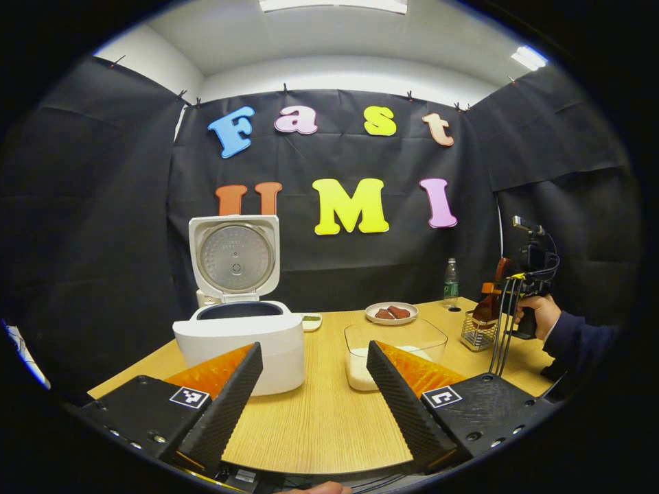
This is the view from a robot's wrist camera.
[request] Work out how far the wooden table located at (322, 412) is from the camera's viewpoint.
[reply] About 9.8 inches
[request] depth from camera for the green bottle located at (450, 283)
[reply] About 27.0 inches
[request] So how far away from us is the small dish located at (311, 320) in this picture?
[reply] About 27.3 inches
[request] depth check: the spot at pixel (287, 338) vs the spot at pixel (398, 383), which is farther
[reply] The spot at pixel (287, 338)
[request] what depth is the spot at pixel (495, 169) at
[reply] About 31.7 inches
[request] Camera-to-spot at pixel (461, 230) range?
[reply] About 34.6 inches
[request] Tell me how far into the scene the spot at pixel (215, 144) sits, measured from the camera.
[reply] About 34.3 inches
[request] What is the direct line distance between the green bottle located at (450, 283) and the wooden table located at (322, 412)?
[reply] About 25.1 inches
